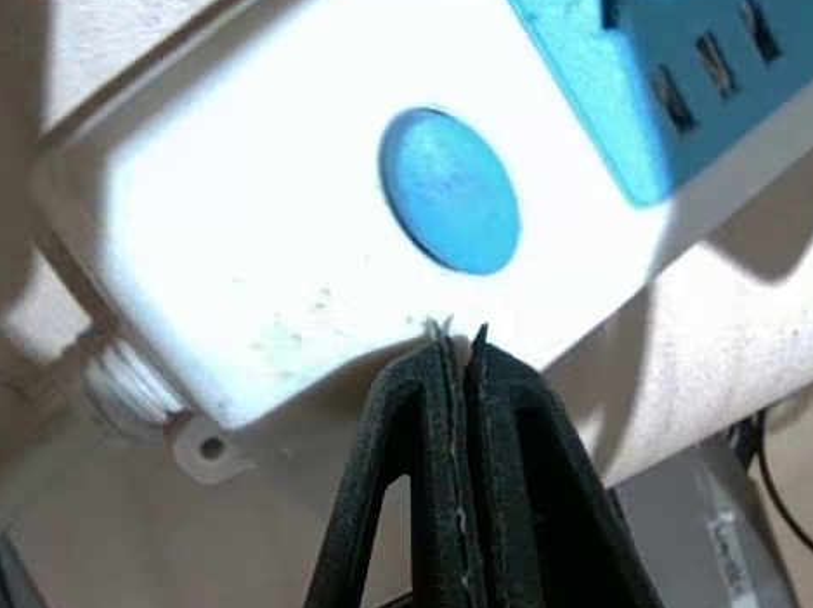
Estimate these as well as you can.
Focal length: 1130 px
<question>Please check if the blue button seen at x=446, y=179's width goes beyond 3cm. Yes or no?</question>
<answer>No.</answer>
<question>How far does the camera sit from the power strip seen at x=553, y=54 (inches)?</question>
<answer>Roughly 5.3in from the viewpoint.</answer>
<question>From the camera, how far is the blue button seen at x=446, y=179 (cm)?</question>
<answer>The depth is 13.3cm.</answer>
